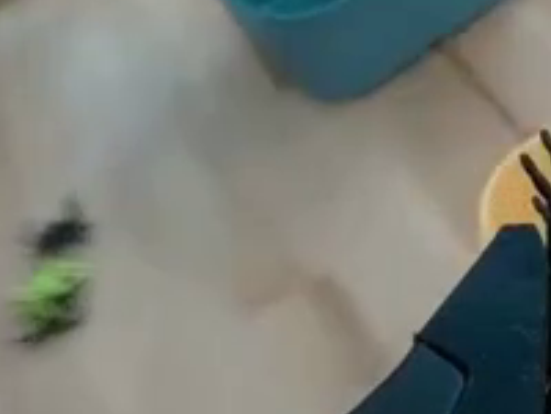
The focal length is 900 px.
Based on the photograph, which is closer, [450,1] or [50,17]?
[450,1]

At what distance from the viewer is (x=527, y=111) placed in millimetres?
349

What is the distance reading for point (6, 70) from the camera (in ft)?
1.566

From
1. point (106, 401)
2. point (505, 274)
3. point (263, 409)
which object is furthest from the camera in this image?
point (106, 401)

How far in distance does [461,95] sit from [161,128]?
0.440 ft

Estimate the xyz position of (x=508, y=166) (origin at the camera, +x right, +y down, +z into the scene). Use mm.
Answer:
(69, -12, 262)

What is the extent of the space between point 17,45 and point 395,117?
0.215 m

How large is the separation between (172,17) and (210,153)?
10.1cm

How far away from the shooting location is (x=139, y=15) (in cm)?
47.3

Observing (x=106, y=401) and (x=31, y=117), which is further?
(x=31, y=117)

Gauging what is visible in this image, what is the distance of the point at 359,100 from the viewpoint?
38.5cm

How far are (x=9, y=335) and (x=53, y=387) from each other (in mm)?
34

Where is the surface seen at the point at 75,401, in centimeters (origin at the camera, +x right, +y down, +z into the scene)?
(-6.6, 6.6, 34.3)

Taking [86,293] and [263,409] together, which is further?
[86,293]

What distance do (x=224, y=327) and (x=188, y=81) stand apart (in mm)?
136

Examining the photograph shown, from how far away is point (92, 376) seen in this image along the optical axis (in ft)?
1.138

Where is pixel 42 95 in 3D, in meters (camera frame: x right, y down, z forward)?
(-0.106, -0.054, 0.457)

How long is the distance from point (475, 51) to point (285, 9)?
0.322ft

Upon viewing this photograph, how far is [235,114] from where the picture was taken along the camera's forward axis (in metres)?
0.405

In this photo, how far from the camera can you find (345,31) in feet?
1.142

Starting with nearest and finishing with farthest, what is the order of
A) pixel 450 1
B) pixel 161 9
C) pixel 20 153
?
1. pixel 450 1
2. pixel 20 153
3. pixel 161 9

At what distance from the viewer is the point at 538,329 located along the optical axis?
0.076 metres

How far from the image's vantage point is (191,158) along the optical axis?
1.304 feet
